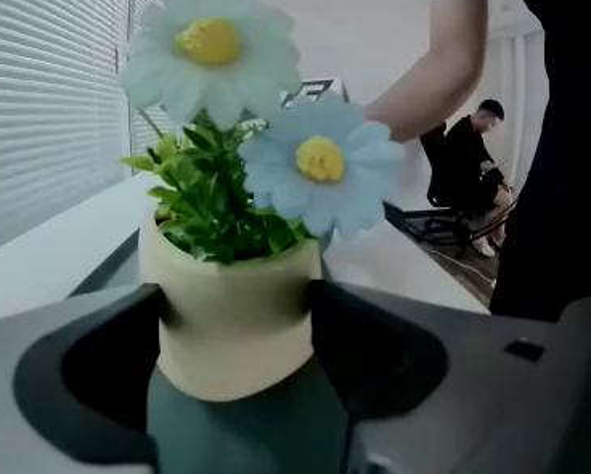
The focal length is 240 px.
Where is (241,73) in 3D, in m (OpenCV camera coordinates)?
(-0.013, -0.044, 0.053)

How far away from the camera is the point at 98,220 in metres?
0.327

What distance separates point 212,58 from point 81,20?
66.3 centimetres

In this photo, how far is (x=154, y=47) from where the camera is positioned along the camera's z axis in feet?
0.146

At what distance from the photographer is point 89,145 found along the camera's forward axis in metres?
0.432

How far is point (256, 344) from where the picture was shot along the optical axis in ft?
0.308

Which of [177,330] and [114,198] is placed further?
[114,198]

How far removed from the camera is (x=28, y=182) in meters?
0.264

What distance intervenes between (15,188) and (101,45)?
46.1 centimetres

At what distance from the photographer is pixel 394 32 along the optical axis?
1.575 metres

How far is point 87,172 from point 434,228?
2.367 metres

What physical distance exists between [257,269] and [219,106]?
5.2 cm

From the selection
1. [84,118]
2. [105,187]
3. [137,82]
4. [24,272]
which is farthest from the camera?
[105,187]

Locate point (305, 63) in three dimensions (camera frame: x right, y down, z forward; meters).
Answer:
(0.147, -1.343, 1.601)

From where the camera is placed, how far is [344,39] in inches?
61.24

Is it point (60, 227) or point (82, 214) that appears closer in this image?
point (60, 227)

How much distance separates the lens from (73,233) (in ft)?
0.909

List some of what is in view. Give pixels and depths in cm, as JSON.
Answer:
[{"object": "cream pot", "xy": [230, 314], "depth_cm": 8.2}]
